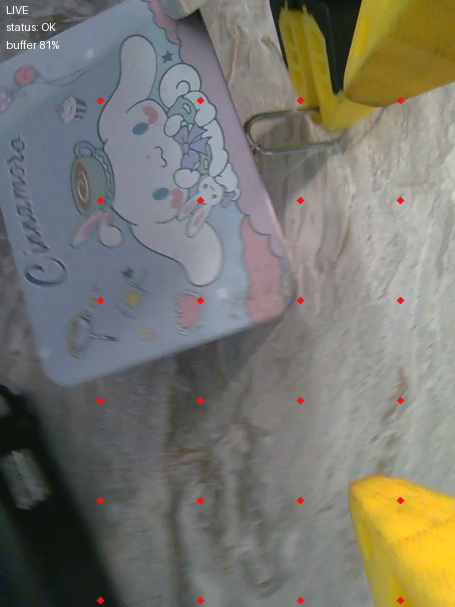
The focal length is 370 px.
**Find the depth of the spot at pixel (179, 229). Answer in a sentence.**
The photo places the spot at pixel (179, 229) at a depth of 17.0 cm.

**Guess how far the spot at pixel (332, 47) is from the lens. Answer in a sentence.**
In this image, the depth of the spot at pixel (332, 47) is roughly 16.3 cm.

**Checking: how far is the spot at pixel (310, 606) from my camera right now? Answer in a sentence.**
The spot at pixel (310, 606) appears at a camera distance of 22.1 cm.

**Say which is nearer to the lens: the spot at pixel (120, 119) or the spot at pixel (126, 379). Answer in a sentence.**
Of the spot at pixel (120, 119) and the spot at pixel (126, 379), the shallower in depth is the spot at pixel (120, 119).

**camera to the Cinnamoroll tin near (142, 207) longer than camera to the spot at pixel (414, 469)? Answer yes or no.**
no

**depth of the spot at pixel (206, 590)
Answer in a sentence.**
The spot at pixel (206, 590) has a depth from the camera of 23.3 cm.

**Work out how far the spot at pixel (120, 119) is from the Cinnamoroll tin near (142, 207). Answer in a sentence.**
A string stretched from the spot at pixel (120, 119) to the Cinnamoroll tin near (142, 207) would measure 4.6 cm.

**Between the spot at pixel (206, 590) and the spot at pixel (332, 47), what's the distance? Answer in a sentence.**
The straight-line distance between the spot at pixel (206, 590) and the spot at pixel (332, 47) is 31.0 cm.

